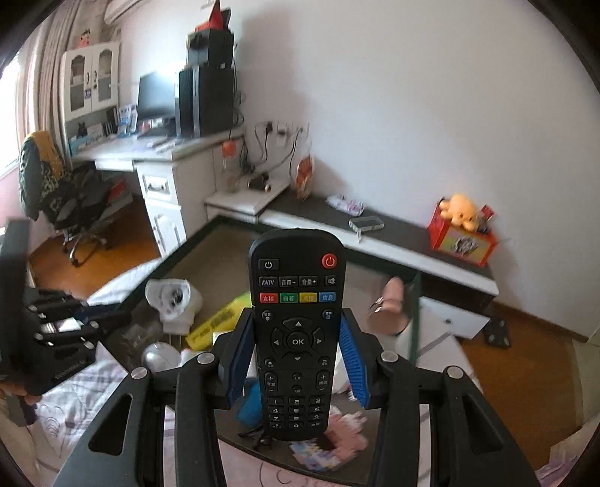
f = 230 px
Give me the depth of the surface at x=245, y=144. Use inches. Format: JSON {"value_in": 46.8}
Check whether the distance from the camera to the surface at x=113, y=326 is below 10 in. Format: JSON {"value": true}
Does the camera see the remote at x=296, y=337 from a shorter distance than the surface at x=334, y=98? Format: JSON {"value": true}
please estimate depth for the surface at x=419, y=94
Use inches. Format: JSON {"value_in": 29.1}
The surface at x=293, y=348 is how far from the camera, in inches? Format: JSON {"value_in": 4.0}
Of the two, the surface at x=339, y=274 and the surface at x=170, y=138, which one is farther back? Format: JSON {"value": "surface at x=170, y=138"}
